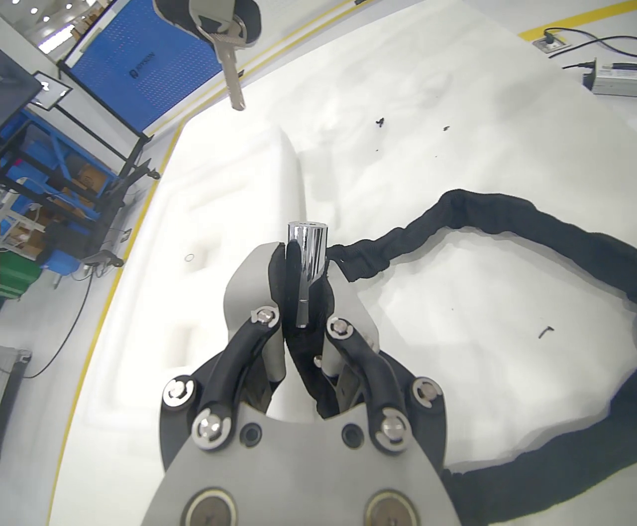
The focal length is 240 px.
Q1. Report the depth value at the key at (232, 74). Give it in cm.
A1. 12.5

Q2. Report the depth value at the spot at (203, 49). Give it in cm.
A2. 227.9

Q3. Report the depth value at the spot at (72, 356). Give it in cm.
A3. 155.6

Q4. Report the depth value at the spot at (411, 16). Give it in cm.
A4. 36.4

Q5. Report the depth value at the spot at (170, 141). Give it in cm.
A5. 261.2

Q6. Report the depth value at the spot at (353, 60). Give it in cm.
A6. 37.2

Q7. Who's closer to the camera, the spot at (88, 71) or the spot at (514, 298)?
A7. spot at (514, 298)

